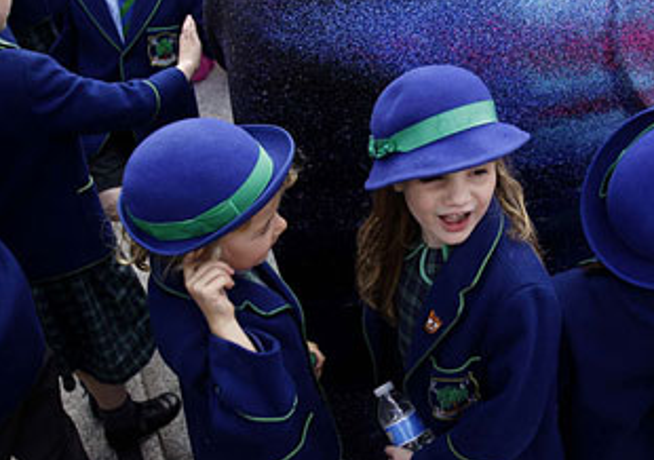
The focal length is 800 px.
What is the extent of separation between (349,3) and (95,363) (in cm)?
134

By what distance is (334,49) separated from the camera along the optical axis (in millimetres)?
1789

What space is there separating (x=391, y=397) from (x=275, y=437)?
31 cm

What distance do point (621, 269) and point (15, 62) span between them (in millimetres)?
1442

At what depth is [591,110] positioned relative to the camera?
5.83 ft

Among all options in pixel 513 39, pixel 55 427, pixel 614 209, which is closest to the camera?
pixel 614 209

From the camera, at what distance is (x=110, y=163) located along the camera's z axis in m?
3.09

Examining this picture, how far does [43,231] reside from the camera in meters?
2.24

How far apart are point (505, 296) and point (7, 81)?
1.26 metres

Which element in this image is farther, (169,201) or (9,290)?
(9,290)

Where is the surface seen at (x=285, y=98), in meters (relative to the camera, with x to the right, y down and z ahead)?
(-0.09, -0.31, 1.89)

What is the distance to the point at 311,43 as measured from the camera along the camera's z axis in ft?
5.94

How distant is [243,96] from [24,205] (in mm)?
662

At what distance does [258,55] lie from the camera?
1.90 m

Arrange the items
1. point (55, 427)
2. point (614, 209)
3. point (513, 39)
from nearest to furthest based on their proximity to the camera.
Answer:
point (614, 209)
point (513, 39)
point (55, 427)

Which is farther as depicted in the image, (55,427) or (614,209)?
(55,427)

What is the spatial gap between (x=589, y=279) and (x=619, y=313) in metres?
0.09

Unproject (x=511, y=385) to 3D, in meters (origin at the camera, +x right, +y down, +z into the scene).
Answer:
(0.35, 0.30, 1.49)

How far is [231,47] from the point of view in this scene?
2030 millimetres

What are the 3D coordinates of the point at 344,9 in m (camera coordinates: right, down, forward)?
(0.04, -0.48, 1.77)

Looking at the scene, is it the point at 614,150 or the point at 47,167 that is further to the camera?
the point at 47,167

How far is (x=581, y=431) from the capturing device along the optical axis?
1703 mm

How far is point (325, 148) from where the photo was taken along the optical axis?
1909 millimetres
